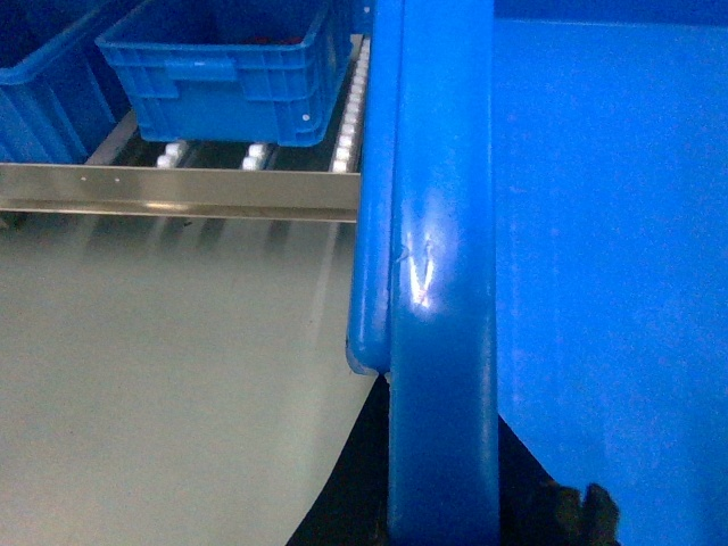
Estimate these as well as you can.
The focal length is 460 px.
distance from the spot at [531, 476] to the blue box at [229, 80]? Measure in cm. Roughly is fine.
The vector from the spot at [531, 476] to the blue box at [229, 80] has a length of 75 centimetres.
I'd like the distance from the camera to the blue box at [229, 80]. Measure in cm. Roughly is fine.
In this image, the depth of the blue box at [229, 80] is roughly 69 centimetres.
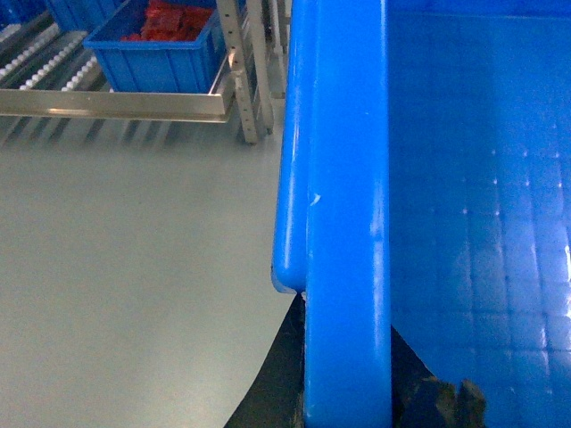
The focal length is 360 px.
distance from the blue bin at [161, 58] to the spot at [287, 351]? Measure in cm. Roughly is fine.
The vector from the blue bin at [161, 58] to the spot at [287, 351] has a length of 119 centimetres.
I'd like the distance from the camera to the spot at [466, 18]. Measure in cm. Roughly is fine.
In this image, the depth of the spot at [466, 18] is roughly 27 centimetres.
